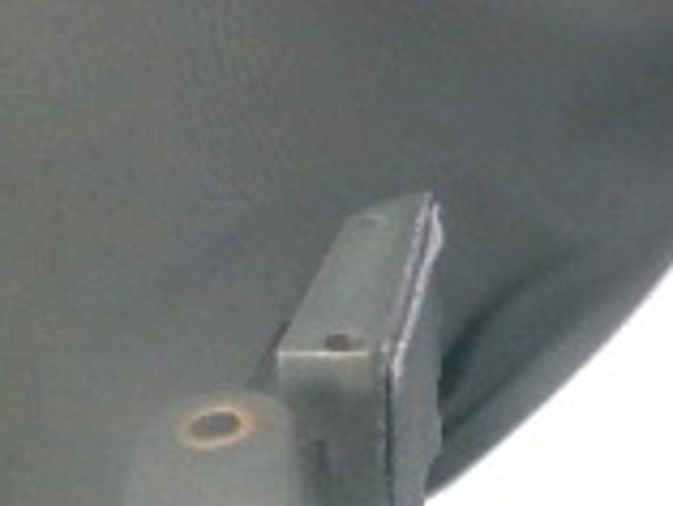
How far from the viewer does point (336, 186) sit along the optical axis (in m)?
0.140

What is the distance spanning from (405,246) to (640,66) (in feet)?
0.198

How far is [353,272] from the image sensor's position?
0.084 meters

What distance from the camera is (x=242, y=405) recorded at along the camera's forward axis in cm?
7.3

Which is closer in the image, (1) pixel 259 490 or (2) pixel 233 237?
(1) pixel 259 490

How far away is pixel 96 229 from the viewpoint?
148 millimetres

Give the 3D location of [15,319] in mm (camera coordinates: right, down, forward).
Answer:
(-45, 9, 145)

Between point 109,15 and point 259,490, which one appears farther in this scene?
point 109,15

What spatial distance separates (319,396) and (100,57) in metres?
0.108

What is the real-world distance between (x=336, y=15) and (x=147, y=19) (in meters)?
0.034

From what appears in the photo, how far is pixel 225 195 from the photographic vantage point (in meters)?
0.145

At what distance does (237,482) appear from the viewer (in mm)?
66

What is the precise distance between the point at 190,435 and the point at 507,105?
0.080 m

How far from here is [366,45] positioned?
0.147 m

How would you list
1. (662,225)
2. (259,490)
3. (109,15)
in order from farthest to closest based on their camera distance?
(109,15) → (662,225) → (259,490)

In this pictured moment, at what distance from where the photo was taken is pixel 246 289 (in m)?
0.138

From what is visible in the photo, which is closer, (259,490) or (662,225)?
(259,490)

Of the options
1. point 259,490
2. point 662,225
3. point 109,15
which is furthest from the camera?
point 109,15

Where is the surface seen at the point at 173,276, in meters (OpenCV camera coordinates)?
(-0.022, 0.003, 0.142)

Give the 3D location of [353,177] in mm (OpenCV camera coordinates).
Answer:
(3, -11, 139)

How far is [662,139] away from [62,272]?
0.089 meters

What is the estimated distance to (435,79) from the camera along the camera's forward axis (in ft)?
0.458
